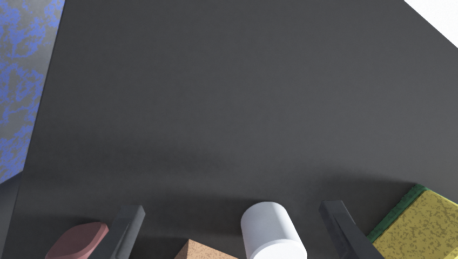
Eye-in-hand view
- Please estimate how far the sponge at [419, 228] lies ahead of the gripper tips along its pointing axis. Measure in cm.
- About 0.7 cm
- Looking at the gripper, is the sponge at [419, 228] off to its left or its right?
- Right
